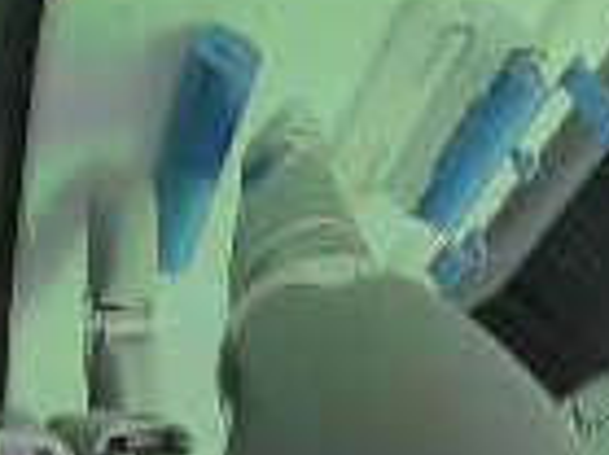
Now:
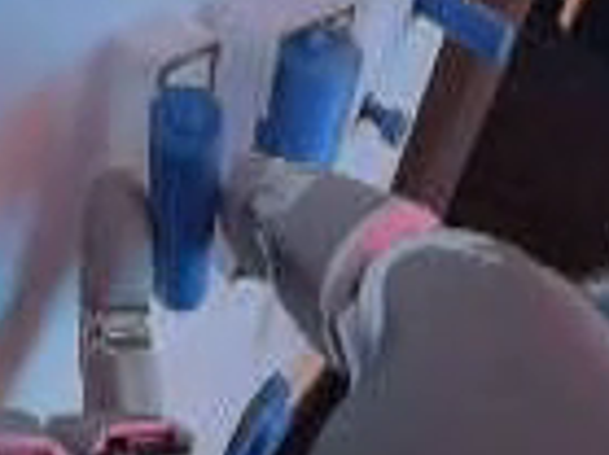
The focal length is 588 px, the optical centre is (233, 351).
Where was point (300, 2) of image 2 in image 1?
[513, 29]
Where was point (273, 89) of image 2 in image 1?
[490, 81]
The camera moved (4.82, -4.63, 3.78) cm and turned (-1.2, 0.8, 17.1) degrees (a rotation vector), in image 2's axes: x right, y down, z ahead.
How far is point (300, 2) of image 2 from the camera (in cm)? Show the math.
Match in image 1: (513, 29)
Lens distortion: too large to triangulate
Depth ≈ 14.2 cm
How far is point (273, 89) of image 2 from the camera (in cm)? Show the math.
Match in image 1: (490, 81)
Lens distortion: too large to triangulate
Depth ≈ 14.0 cm
